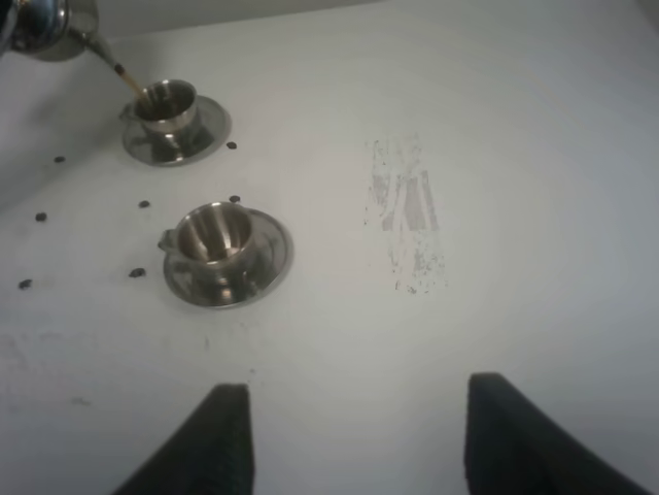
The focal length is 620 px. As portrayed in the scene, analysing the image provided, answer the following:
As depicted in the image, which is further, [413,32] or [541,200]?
[413,32]

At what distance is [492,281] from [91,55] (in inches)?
20.00

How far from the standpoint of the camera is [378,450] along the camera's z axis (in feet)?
1.198

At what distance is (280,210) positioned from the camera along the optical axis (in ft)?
1.641

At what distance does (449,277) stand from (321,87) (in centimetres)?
25.6

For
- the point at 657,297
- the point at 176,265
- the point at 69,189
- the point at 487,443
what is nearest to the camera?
the point at 487,443

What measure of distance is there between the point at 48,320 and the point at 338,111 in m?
0.301

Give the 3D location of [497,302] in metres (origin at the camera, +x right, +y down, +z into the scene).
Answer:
(0.115, 0.034, 0.419)

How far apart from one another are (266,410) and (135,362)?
3.99 inches

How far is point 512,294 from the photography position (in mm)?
422

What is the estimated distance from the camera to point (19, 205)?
1.772 feet

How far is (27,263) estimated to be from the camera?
49.5 cm

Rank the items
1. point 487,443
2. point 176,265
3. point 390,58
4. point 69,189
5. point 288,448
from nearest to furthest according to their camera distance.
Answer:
point 487,443 → point 288,448 → point 176,265 → point 69,189 → point 390,58

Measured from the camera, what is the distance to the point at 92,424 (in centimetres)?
39.9

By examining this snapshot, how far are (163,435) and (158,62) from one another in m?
0.423

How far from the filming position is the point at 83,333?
1.460 ft

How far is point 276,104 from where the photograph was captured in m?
0.590

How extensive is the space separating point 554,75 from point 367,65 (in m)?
0.174

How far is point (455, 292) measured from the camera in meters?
0.429

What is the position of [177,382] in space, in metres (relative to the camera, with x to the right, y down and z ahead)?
(-0.099, 0.086, 0.411)

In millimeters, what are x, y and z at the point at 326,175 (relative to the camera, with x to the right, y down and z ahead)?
(0, -64, 520)

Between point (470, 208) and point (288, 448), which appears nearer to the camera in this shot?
point (288, 448)

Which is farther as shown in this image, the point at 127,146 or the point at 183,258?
the point at 127,146
